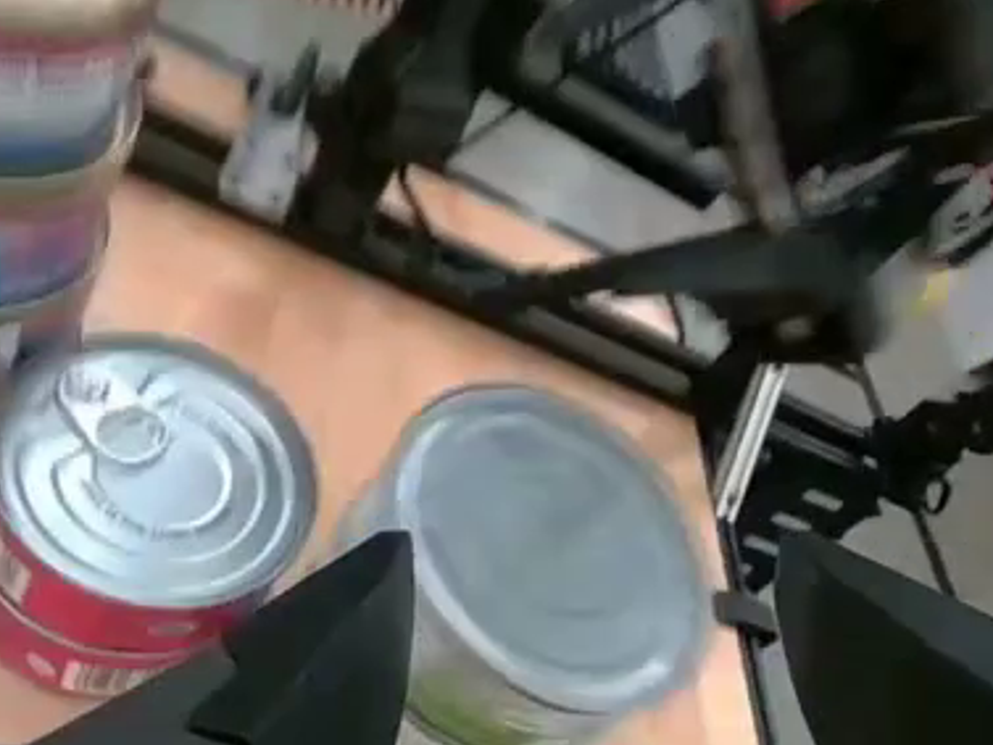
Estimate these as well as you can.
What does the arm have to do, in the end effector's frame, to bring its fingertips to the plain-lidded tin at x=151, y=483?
left: 4.2 in, then down: 1.4 in, then forward: 4.5 in
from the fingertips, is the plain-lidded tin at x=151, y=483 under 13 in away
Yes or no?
yes
